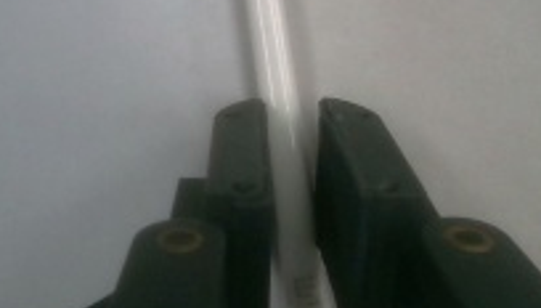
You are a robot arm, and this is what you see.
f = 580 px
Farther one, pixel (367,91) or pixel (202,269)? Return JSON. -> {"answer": "pixel (367,91)"}
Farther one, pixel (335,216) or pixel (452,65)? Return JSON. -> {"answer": "pixel (452,65)"}
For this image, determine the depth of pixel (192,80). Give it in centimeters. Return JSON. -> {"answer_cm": 11.4}
